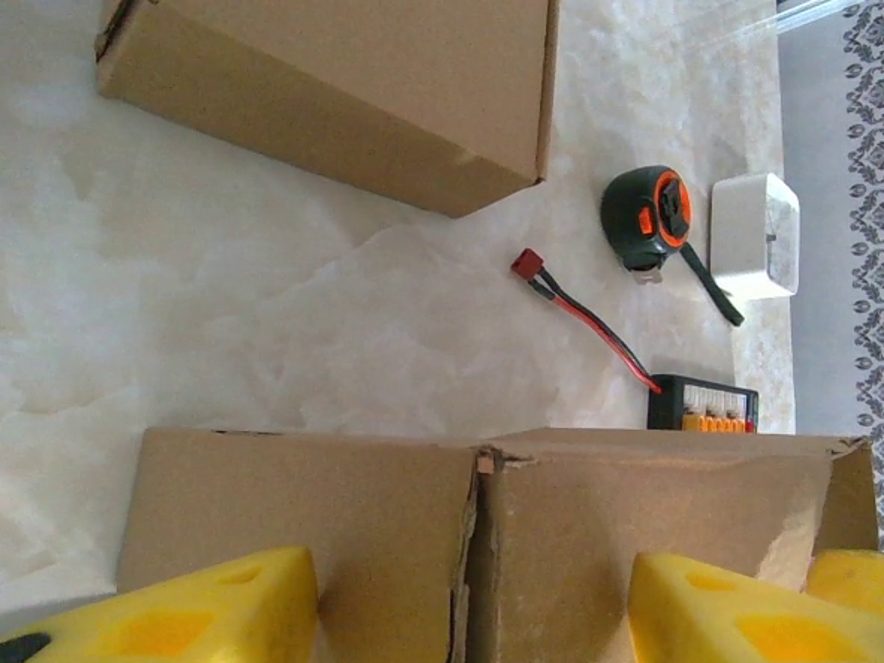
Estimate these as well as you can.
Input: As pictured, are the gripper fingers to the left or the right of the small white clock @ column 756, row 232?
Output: left
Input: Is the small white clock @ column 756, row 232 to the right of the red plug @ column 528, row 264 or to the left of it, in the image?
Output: right
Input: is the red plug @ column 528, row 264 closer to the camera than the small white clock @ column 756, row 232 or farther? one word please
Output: closer
